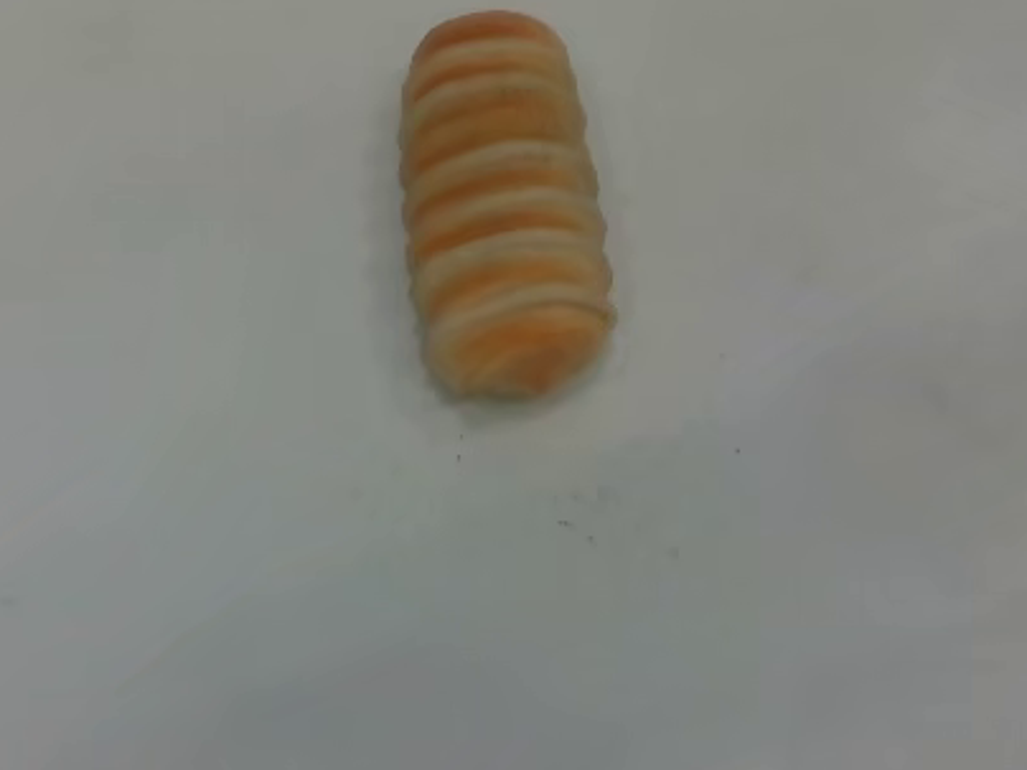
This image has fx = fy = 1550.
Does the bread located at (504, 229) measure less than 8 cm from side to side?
Yes
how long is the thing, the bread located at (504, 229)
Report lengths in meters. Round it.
Around 0.13 m, longest side.
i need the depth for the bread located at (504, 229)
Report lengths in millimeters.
It's roughly 467 mm from the lens.
